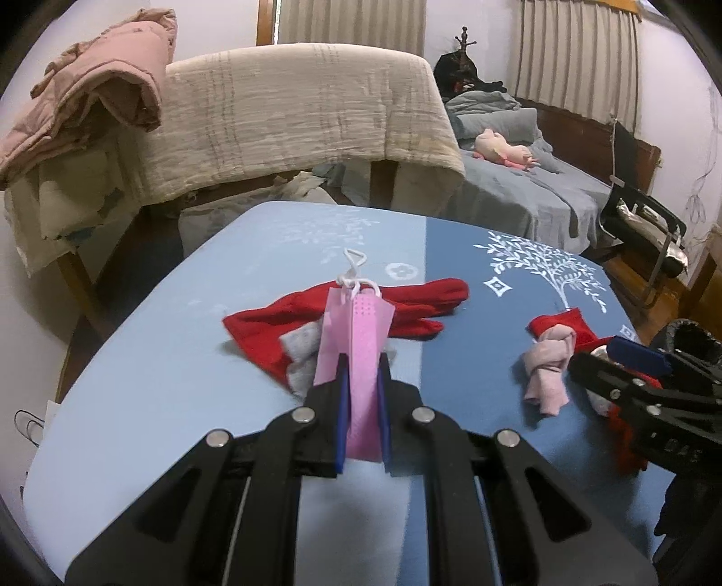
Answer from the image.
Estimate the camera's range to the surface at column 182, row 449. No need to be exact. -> Its depth is about 13 cm.
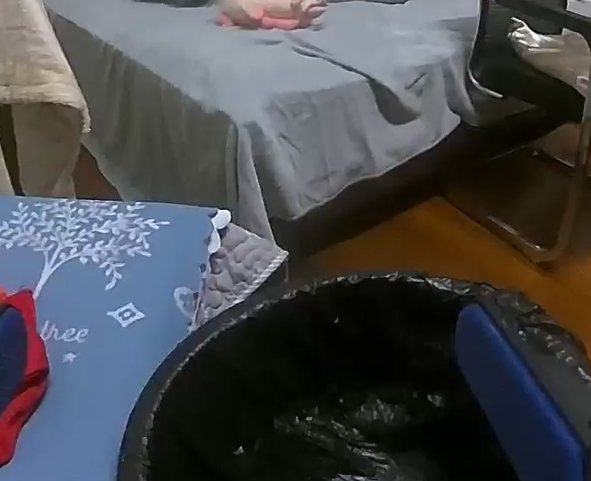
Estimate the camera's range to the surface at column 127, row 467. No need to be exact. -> Its depth is about 31 cm.
